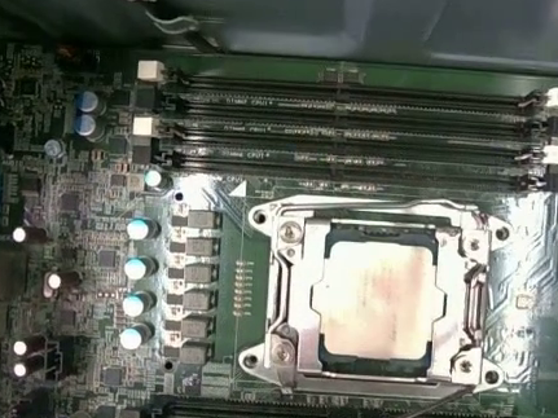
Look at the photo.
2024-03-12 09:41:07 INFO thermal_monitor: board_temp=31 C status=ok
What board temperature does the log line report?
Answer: 31 C
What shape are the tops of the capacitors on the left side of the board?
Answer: Round
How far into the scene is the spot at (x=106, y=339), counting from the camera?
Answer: Around 0.208 m
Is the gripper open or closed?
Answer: No gripper is visible in the photo, so I can't tell.
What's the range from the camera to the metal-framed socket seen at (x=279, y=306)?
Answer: Around 0.198 m
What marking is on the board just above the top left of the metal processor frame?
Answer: There is a small white triangle printed there.
